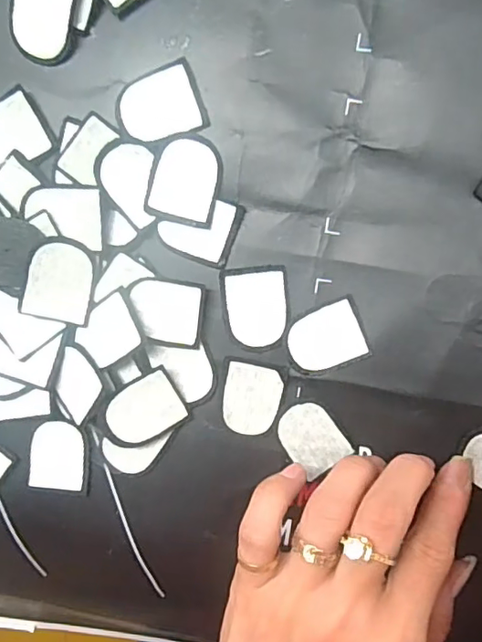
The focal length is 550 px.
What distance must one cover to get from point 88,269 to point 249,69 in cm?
10.2

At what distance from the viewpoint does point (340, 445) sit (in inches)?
9.01

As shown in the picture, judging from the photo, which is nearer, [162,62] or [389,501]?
[389,501]

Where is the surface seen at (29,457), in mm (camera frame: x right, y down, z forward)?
(-92, 60, 244)

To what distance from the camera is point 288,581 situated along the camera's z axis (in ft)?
0.64

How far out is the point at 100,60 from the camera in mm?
229

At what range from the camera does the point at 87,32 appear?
0.23m

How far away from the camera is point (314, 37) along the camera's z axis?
219 millimetres

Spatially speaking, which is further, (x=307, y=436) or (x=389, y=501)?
(x=307, y=436)

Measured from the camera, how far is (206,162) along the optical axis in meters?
0.22

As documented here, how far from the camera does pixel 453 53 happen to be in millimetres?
213

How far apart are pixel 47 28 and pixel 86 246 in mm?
85

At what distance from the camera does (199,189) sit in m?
0.22

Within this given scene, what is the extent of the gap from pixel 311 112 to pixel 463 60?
6.0 centimetres

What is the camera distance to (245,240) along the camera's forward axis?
0.751 feet

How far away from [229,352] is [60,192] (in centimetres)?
9.4

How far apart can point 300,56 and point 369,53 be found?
0.03m

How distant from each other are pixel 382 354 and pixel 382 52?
118 millimetres

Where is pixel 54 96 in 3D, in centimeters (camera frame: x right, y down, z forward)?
(-7.5, -9.0, 23.1)

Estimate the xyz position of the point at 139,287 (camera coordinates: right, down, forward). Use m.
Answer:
(-0.041, -0.013, 0.229)

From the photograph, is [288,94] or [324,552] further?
[288,94]
